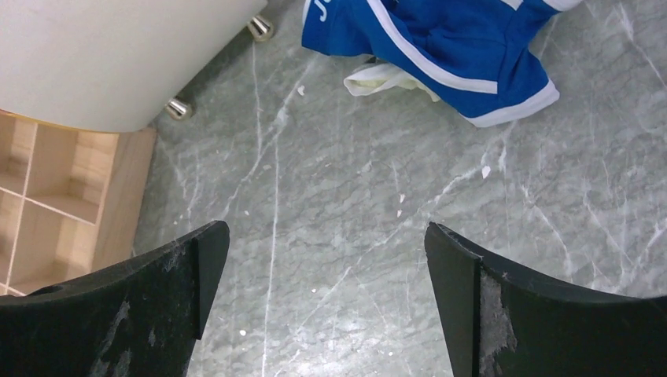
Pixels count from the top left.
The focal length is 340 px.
remaining stroke from the jaw tips to the underwear @ <455, 41> ... 18.2 cm
the underwear @ <455, 41> sideways distance from gripper ... right: 9.7 cm
